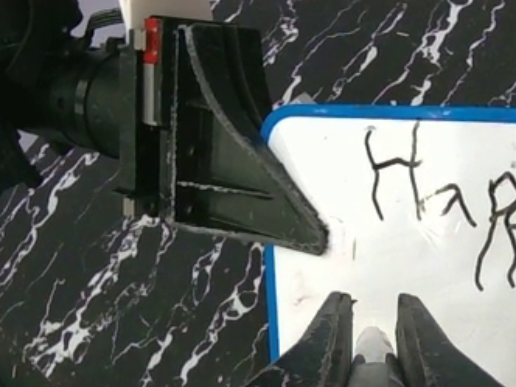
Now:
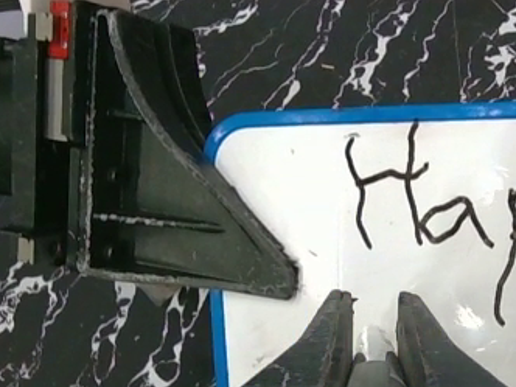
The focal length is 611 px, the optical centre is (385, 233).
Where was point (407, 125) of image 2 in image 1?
[412, 122]
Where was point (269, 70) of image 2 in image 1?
[352, 36]
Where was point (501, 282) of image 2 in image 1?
[481, 255]
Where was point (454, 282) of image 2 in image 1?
[445, 252]
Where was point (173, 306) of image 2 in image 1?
[256, 246]
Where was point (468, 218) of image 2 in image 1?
[457, 201]
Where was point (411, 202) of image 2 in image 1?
[413, 186]
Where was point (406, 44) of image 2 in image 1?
[476, 13]
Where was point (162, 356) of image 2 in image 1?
[245, 287]
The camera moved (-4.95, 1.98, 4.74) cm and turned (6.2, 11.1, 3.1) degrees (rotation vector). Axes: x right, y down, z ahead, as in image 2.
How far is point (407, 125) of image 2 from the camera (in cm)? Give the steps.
Same point in image 1: (412, 122)
Lens distortion: small
With the camera's turn undone = (412, 122) rotated by (-6.2, -11.1, -3.1) degrees = (289, 190)
Parallax in x = 289 - 407 = -118 px
Pixels from centre = 289 - 385 = -96 px
Depth = (focal length · move right - pixels from centre · move ahead) / parallax = (611 · (-4.95) - (-96) · 4.74) / (-118) = (-3024.45 - (-455.04)) / (-118) = -2569.41 / (-118) = 21.8 cm
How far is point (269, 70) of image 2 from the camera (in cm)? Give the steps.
Same point in image 1: (352, 36)
Lens distortion: small
With the camera's turn undone = (352, 36) rotated by (-6.2, -11.1, -3.1) degrees = (224, 107)
Parallax in x = 224 - 269 = -45 px
Pixels from centre = 224 - 385 = -161 px
Depth = (focal length · move right - pixels from centre · move ahead) / parallax = (611 · (-4.95) - (-161) · 4.74) / (-45) = (-3024.45 - (-763.14)) / (-45) = -2261.31 / (-45) = 50.3 cm
